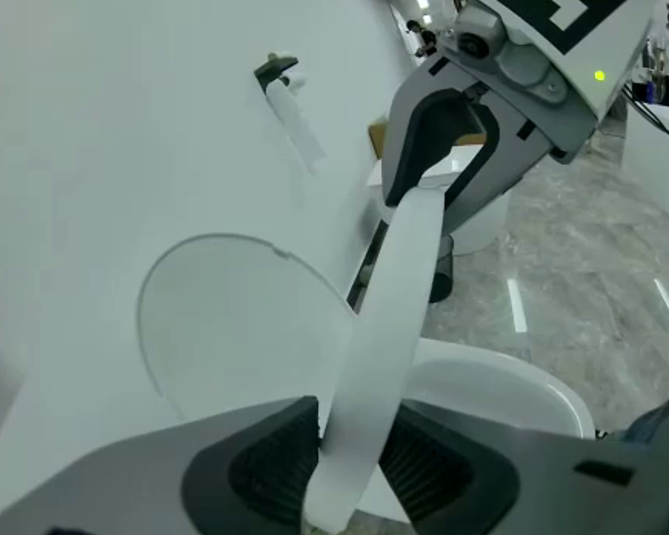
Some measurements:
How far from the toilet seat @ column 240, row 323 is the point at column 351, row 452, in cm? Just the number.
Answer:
28.3
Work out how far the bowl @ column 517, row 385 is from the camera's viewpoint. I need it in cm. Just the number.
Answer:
33.8
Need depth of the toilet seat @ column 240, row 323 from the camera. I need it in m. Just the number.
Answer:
0.316
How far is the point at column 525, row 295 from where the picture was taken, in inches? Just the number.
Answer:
31.7
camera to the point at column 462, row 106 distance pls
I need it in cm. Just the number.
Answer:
12.4
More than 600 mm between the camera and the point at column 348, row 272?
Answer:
yes
